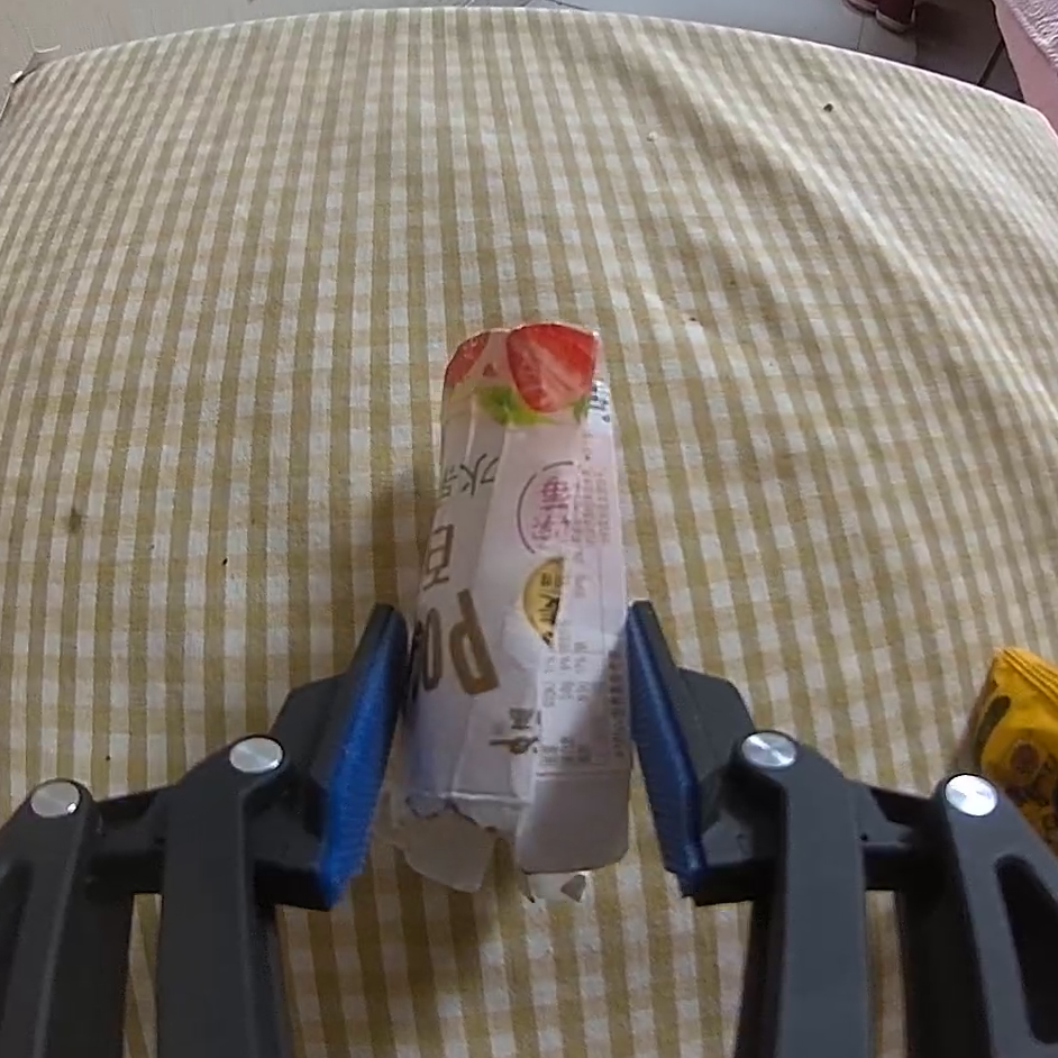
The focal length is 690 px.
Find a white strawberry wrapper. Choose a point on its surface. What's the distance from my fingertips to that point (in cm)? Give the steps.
Where the fingertips would meet: at (513, 629), depth ≈ 13.1 cm
White strawberry wrapper: at (517, 750), depth ≈ 9.1 cm
Ahead = object depth − fingertip depth = 9.1 − 13.1 = -4.0 cm
Right of the fingertips ≈ 0.1 cm
Down from the fingertips ≈ 0.8 cm
Total distance = √(ahead² + right² + down²) = √((-4.0)² + 0.1² + 0.8²) = 4.1 cm
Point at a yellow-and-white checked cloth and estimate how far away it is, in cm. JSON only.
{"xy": [136, 491], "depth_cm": 15.7}
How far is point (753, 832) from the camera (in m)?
0.067
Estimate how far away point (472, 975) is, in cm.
11.4
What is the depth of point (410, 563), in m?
0.155
